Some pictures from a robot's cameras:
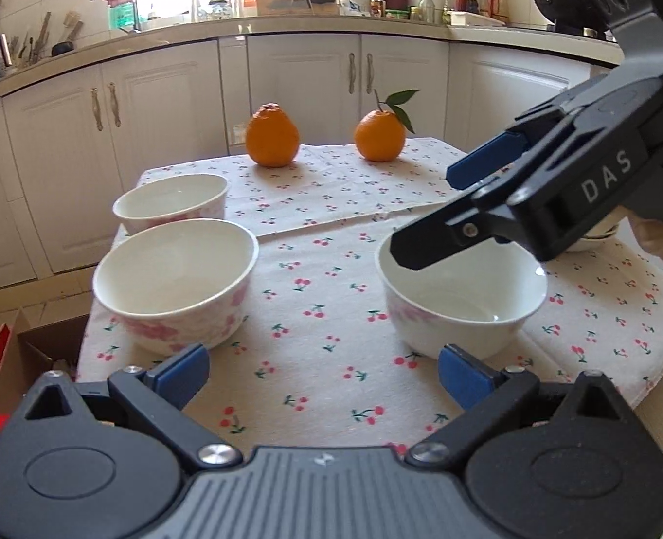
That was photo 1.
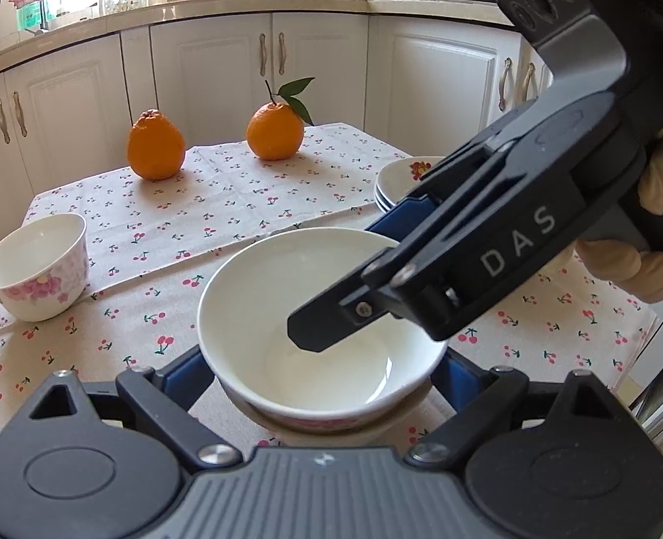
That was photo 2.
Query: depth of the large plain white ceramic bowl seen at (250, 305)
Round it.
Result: 0.17 meters
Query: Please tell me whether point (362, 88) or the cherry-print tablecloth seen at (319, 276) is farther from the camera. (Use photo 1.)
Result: point (362, 88)
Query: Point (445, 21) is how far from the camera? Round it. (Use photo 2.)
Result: 0.81 meters
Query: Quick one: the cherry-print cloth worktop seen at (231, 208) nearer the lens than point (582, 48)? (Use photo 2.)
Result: no
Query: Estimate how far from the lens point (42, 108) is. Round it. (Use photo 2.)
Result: 0.69 meters
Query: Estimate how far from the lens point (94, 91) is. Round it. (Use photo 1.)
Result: 0.82 meters
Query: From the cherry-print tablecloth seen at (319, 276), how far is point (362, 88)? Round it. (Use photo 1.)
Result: 1.05 meters
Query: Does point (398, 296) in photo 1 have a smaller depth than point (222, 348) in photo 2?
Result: no
